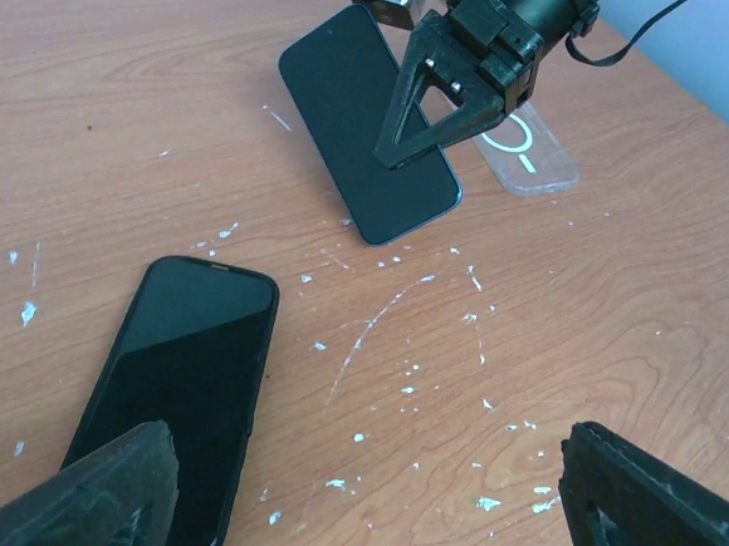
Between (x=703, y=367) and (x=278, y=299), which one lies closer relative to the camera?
(x=278, y=299)

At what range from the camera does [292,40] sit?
1.461ft

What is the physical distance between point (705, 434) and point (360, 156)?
0.934ft

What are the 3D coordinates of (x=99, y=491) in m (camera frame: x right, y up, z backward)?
(-0.038, -0.032, -0.070)

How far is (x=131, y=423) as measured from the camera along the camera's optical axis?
22.8cm

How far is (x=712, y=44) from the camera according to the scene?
57.8 centimetres

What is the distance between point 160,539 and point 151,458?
17 mm

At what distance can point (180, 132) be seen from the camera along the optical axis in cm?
35.1

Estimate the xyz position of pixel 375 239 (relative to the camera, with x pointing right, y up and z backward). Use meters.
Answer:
(0.007, 0.022, -0.322)

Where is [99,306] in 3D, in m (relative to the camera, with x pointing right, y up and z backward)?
(-0.145, -0.018, -0.266)

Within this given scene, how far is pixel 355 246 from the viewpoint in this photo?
1.083 feet

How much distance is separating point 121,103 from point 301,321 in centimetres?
21.6

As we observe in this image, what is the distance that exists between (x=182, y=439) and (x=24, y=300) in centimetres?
11.9

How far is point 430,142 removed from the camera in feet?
0.939

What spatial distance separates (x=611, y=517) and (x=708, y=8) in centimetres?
70.6

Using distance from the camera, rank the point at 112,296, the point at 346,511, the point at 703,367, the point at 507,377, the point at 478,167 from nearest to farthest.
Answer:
1. the point at 346,511
2. the point at 112,296
3. the point at 507,377
4. the point at 703,367
5. the point at 478,167

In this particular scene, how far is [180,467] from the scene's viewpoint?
0.222 m

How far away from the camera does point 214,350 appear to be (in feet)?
0.842

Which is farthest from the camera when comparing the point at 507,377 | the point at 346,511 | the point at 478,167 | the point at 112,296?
the point at 478,167

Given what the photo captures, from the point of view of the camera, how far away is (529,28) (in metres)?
0.243

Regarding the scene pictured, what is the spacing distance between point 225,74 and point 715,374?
431 mm

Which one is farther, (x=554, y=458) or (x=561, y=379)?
(x=561, y=379)

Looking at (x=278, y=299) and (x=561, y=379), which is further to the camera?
(x=561, y=379)
